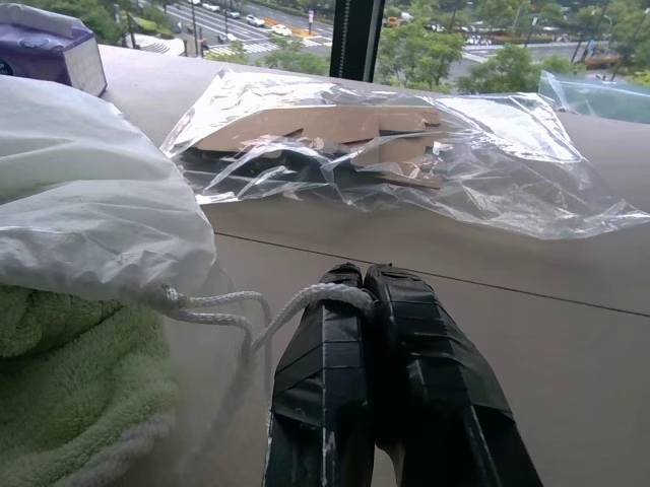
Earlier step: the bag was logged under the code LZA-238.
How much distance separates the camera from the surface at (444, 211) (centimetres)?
Roughly 26.1 centimetres
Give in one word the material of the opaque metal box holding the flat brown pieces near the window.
Plastic
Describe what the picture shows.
A black-wrapped gripper is over a pale surface by a window, with a drawstring bag on the left, flat brown pieces in a clear bag ahead, and a tree-lined street outside.
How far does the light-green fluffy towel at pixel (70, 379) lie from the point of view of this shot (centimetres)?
Roughly 12.1 centimetres
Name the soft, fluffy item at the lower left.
A towel
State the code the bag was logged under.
The bag was logged under the code LZA-238.
